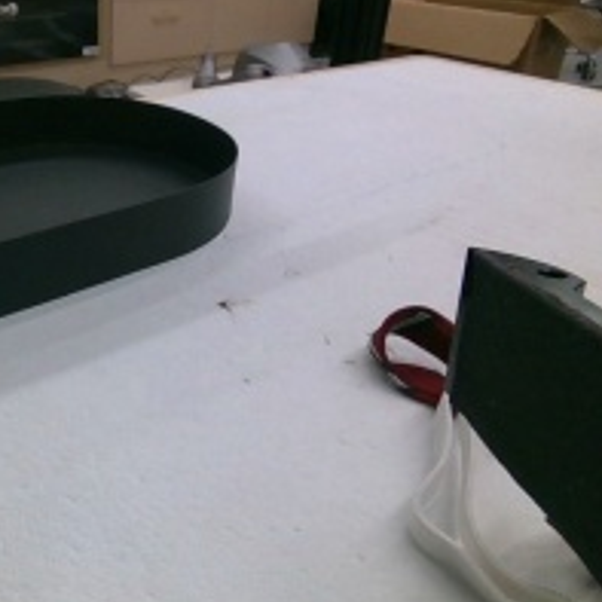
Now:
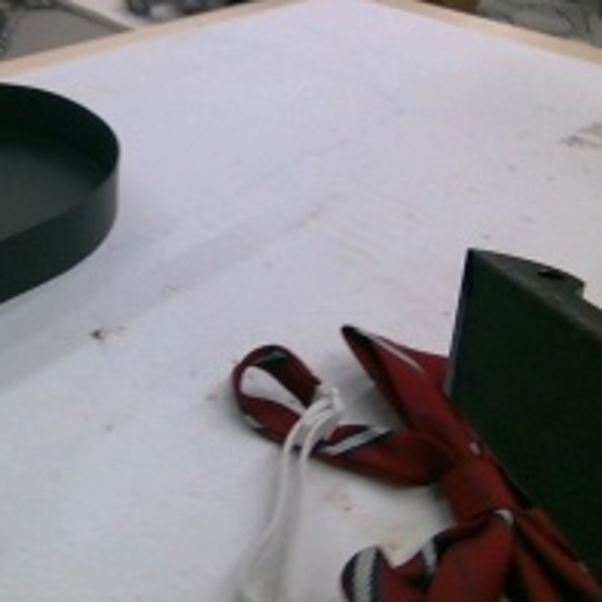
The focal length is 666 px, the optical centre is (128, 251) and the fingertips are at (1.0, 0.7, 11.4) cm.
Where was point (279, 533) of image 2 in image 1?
[444, 480]
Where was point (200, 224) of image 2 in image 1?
[316, 224]
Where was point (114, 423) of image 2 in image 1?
[251, 377]
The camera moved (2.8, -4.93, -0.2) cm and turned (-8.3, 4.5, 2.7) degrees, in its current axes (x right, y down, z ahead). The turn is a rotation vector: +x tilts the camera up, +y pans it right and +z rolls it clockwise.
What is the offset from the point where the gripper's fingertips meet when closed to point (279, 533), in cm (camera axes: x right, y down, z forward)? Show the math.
In image 1: (444, 480)
Lens distortion: small
Without the rotation = (444, 480) rotated by (8.3, -4.5, -2.7) degrees = (380, 358)
Parallax in y = 358 − 533 = -175 px
Pixels from centre = 358 − 251 = 107 px
Depth = (focal length × move down − pixels from centre × move ahead) ÷ parallax = (666 × (-4.93) − 107 × (-0.2)) ÷ (-175) = (-3283.38 − (-21.4)) ÷ (-175) = -3261.98 ÷ (-175) = 18.6 cm
Right of the camera = (x − centre x) × depth ÷ focal length = (279 − 128) × 18.6 ÷ 666 = 4.2 cm
Down from the camera = (y − centre y) × depth ÷ focal length = (533 − 251) × 18.6 ÷ 666 = 7.9 cm
From the fingertips = (right, down, depth) − fingertips = (4.2, 7.9, 18.6) − (1.0, 0.7, 11.4) = (3.2, 7.2, 7.2) cm
Between the fingers? no
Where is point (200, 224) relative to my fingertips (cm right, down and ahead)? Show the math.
In image 1: (316, 224)
Lens distortion: small
Without the rotation = (316, 224) rotated by (8.3, -4.5, -2.7) degrees = (260, 120)
Parallax in y = 120 − 224 = -104 px
Pixels from centre = 120 − 251 = -131 px
Depth = (focal length × move down − pixels from centre × move ahead) ÷ parallax = (666 × (-4.93) − (-131) × (-0.2)) ÷ (-104) = (-3283.38 − 26.2) ÷ (-104) = -3309.58 ÷ (-104) = 31.8 cm
Right of the camera = (x − centre x) × depth ÷ focal length = (200 − 128) × 31.8 ÷ 666 = 3.4 cm
Down from the camera = (y − centre y) × depth ÷ focal length = (224 − 251) × 31.8 ÷ 666 = -1.3 cm
From the fingertips = (right, down, depth) − fingertips = (3.4, -1.3, 31.8) − (1.0, 0.7, 11.4) = (2.4, -2.0, 20.4) cm
Between the fingers? no
